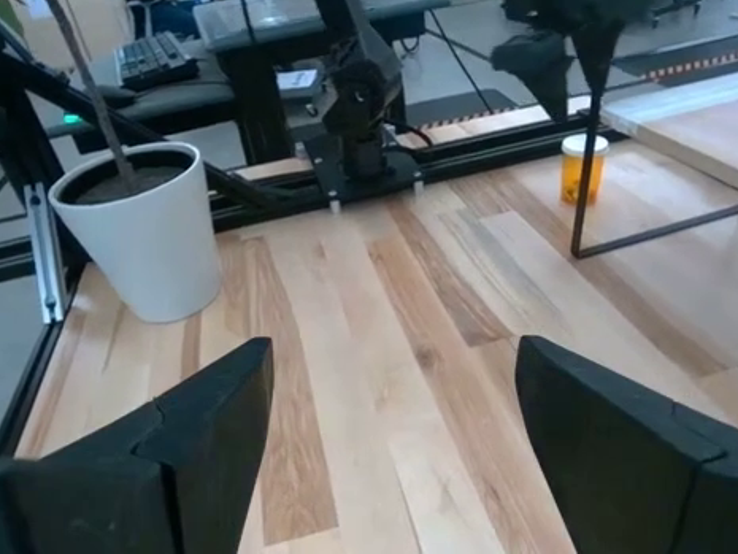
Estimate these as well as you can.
Please tell me the depth of the white pot at (145, 221) as seen from the camera. I need it in inches. Leave out the unit.
Answer: 17.1
Determine whether the white pot at (145, 221) is wider than 3 inches. Reply YES or NO.
Answer: YES.
Need the white pot at (145, 221)'s length. I need it in inches. Leave out the unit.
Answer: 6.9
